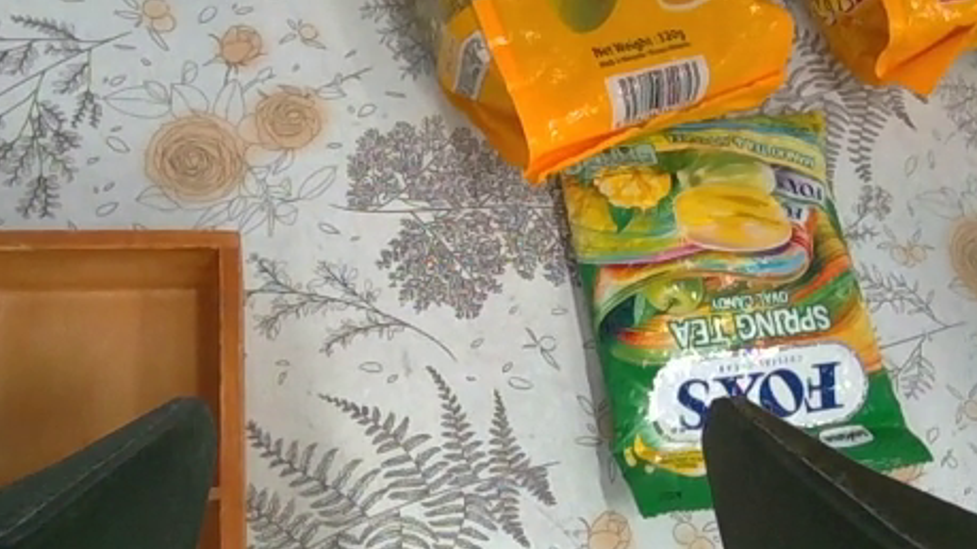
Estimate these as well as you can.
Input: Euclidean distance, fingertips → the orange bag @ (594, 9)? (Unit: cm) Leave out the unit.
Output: 24.8
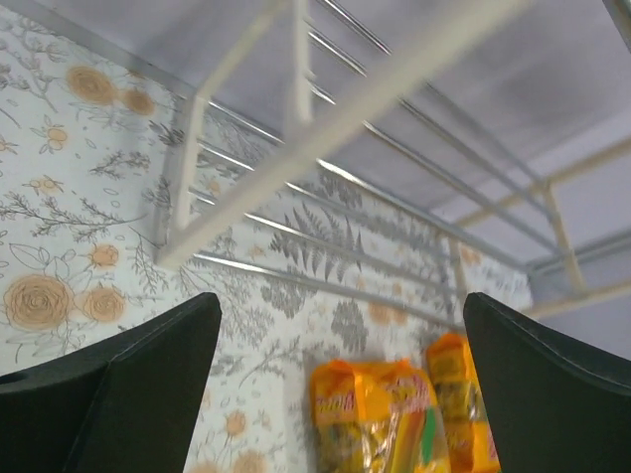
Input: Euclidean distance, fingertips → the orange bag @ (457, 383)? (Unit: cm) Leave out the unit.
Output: 42.5
